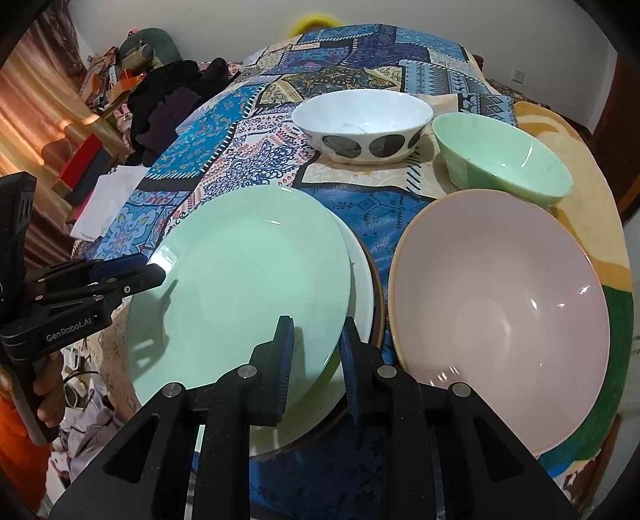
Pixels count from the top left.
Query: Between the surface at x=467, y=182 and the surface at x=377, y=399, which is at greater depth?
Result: the surface at x=467, y=182
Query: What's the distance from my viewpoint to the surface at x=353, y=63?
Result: 40.5 cm
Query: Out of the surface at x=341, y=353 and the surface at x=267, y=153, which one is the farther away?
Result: the surface at x=267, y=153
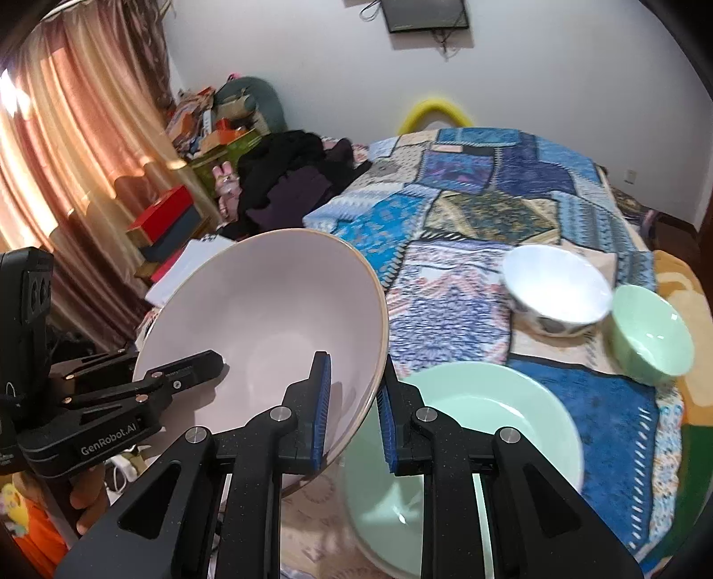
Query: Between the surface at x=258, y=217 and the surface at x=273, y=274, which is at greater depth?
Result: the surface at x=258, y=217
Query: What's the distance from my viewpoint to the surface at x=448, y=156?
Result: 62.5 cm
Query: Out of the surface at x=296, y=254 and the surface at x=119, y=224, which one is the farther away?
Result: the surface at x=119, y=224
